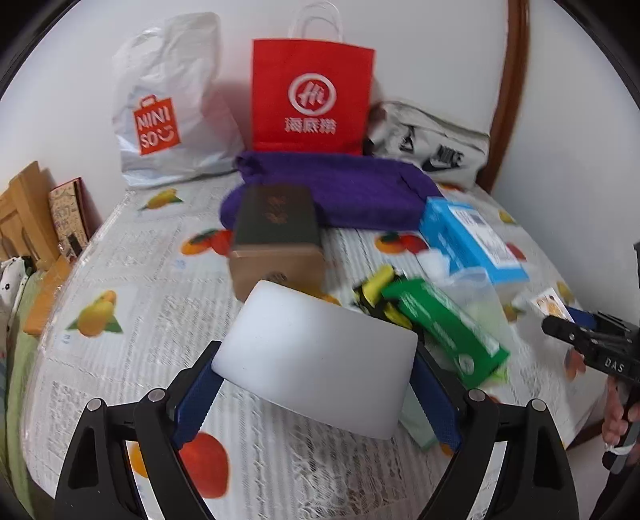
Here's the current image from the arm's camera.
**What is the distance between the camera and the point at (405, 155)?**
45.7 centimetres

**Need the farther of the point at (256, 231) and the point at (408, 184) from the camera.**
the point at (408, 184)

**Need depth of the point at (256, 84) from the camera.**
33.4 centimetres

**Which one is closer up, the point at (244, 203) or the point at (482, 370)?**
the point at (482, 370)

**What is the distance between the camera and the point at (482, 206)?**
46.8 centimetres

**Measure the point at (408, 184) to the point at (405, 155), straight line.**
8.6 centimetres

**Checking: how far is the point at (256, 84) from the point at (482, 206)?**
55.0 centimetres

